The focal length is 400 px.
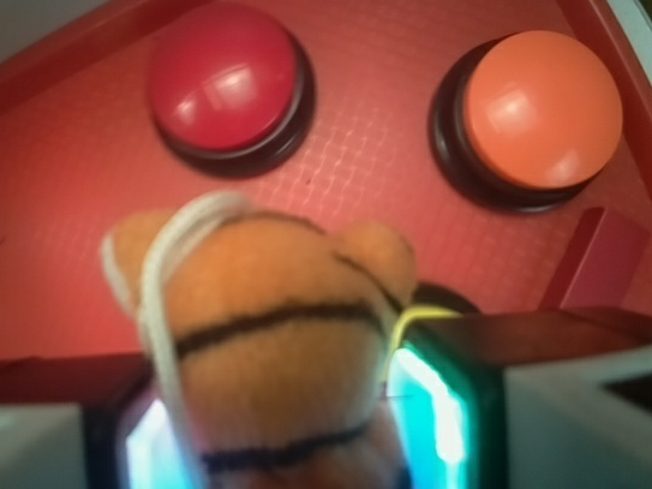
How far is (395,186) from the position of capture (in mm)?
208

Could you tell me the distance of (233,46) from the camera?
17.3 centimetres

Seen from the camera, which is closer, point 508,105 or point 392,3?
point 508,105

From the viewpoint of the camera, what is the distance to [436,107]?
196 mm

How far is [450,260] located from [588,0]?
15.4cm

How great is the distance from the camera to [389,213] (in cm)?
20.7

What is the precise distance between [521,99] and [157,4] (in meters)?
0.19

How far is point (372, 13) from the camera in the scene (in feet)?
0.69

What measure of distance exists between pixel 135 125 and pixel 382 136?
13.6 cm

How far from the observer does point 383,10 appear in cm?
21.0

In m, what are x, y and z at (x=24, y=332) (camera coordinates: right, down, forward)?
(-0.173, 0.051, 0.208)

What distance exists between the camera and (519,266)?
20.8 centimetres

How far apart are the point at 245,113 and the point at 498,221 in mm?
137

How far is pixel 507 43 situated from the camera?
172mm

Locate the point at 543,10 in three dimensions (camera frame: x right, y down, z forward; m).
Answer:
(0.119, -0.127, 0.210)

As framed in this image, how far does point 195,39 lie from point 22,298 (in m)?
0.17

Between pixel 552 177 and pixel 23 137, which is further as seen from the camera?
pixel 23 137

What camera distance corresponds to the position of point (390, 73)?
0.21 meters

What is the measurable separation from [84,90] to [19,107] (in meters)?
0.04

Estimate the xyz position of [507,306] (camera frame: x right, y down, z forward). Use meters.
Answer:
(0.093, 0.032, 0.208)
